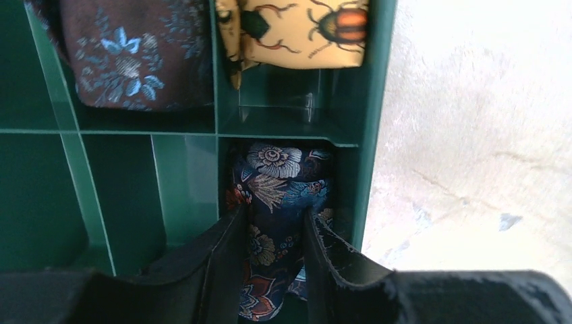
Prompt: From where the camera sits, does the surface at (558, 259) lie nearer than the surface at (173, 170)?
Response: No.

Prompt: From where the camera sits, does the surface at (107, 94) lie nearer than the surface at (439, 63)?
Response: Yes.

Prompt: From where the camera sits, does the surface at (535, 243) lie nearer than the surface at (212, 140)?
Response: No.

Prompt: What's the depth of the surface at (504, 202) in this frame? [cm] No need to be exact. Digits only.
Response: 22

Prompt: Find the distance between the surface at (107, 94) and the surface at (558, 259). [cm] No need to be exact. Digits only.
Response: 34

